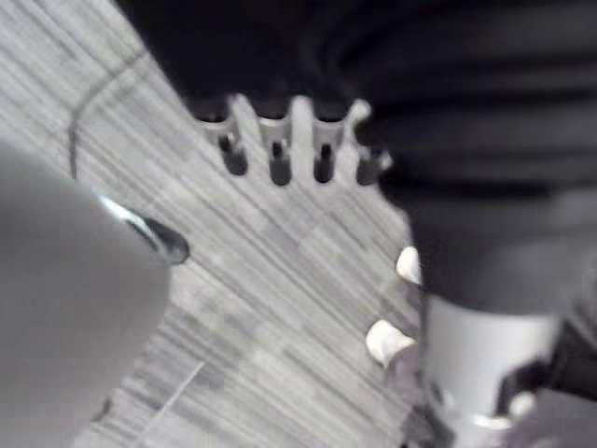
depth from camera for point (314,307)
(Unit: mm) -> approximately 656 millimeters
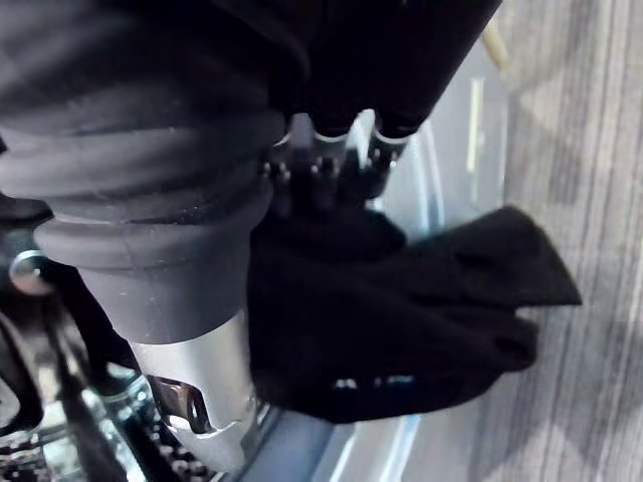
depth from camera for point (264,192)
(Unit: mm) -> approximately 62 millimeters
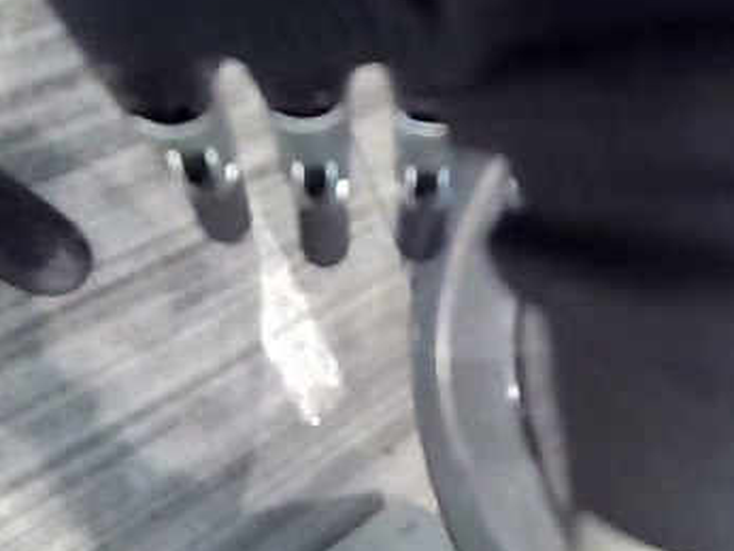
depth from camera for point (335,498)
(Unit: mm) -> approximately 627 millimeters
